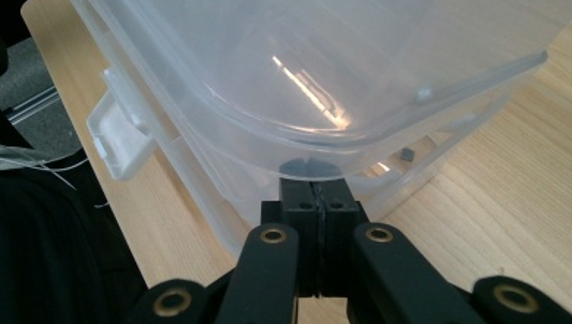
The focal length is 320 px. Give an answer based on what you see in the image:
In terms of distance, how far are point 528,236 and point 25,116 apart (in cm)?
149.3

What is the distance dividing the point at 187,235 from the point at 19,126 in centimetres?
126.2

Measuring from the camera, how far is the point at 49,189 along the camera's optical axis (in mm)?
318

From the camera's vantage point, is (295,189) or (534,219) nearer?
(295,189)

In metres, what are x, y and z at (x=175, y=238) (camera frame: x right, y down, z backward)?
(-0.093, 0.064, -0.265)

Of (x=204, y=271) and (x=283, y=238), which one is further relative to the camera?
(x=204, y=271)

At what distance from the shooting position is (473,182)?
0.256m

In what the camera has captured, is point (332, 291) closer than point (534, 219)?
Yes

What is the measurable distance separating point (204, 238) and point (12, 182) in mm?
201

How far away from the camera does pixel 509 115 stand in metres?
0.277

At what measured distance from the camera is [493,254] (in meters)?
0.232

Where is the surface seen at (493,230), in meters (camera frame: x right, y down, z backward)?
(0.154, 0.051, -0.239)

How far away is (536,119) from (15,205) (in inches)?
17.88

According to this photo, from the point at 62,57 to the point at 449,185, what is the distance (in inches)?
17.91

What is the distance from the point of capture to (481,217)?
24.4 cm

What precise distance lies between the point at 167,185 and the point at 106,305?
0.110m

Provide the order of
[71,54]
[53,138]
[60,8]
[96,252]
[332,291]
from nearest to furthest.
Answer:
[332,291], [96,252], [71,54], [60,8], [53,138]

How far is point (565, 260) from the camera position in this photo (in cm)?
22.6

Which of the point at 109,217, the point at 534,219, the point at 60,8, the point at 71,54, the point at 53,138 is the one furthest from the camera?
the point at 53,138

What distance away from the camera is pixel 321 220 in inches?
3.17

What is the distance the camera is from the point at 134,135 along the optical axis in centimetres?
22.5

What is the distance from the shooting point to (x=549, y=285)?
0.220 meters

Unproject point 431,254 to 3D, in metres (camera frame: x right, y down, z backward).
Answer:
(0.107, 0.068, -0.236)
